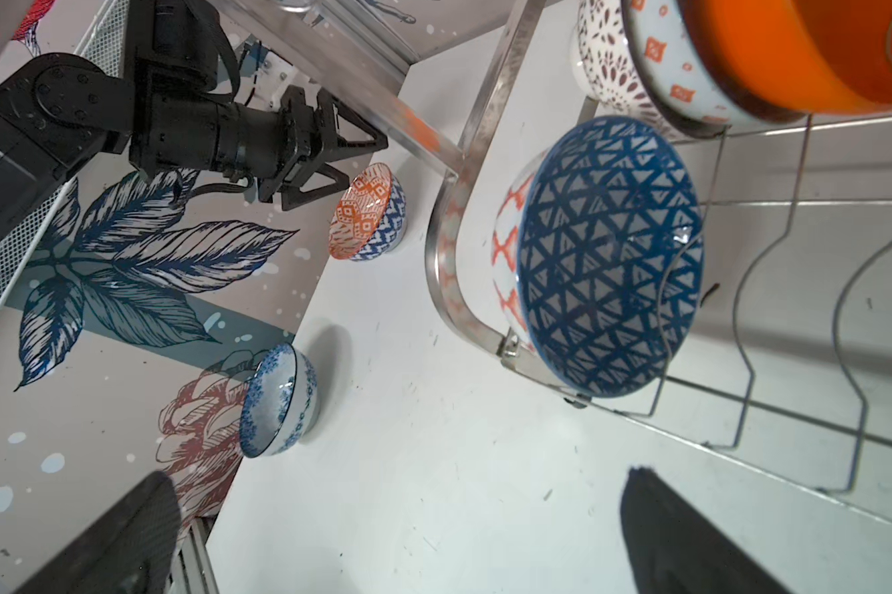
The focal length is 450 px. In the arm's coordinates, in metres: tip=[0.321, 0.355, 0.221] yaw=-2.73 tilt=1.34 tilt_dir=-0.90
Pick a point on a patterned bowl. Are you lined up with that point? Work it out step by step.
Patterned bowl: at (596, 248)
Going straight down, the gripper lands at: (734, 592)
Error right in the picture ≈ 0.017 m, after correcting for the viewing angle (in raw pixels, the point is left of the landing spot)
Error up in the picture ≈ 0.137 m
Picture right, in the arm's axes = (cos(yaw), sin(yaw)) = (cos(-2.73), sin(-2.73)) = (-0.916, -0.400)
Picture up, in the arm's axes = (-sin(yaw), cos(yaw)) = (0.400, -0.916)
Move = error right × picture right + error up × picture up = 0.017 × (-0.916, -0.400) + 0.137 × (0.400, -0.916) = (0.039, -0.132) m
Target = tip + move = (0.321, 0.355) + (0.039, -0.132) = (0.360, 0.223) m
Length of the move = √(0.039² + (-0.132)²) = 0.138 m
Lined up (within 0.02 m)? 0.138 ≥ 0.02, so no
